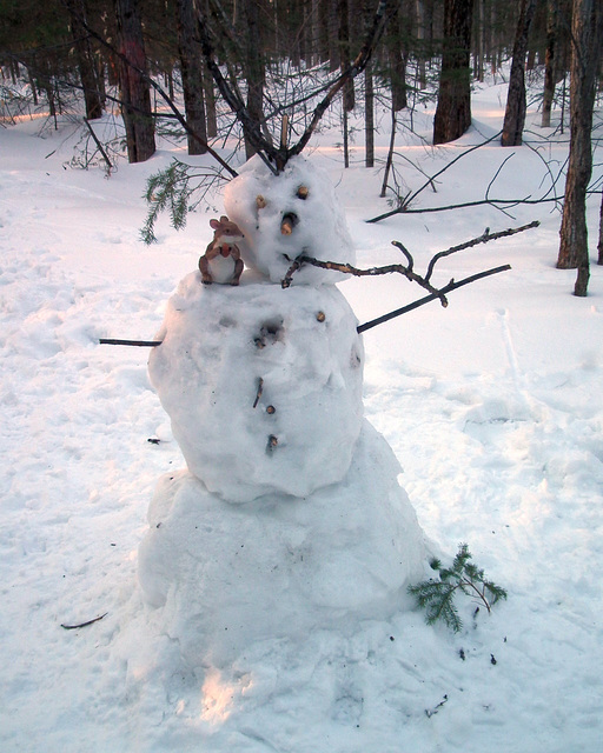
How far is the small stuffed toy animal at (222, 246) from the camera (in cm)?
181.9
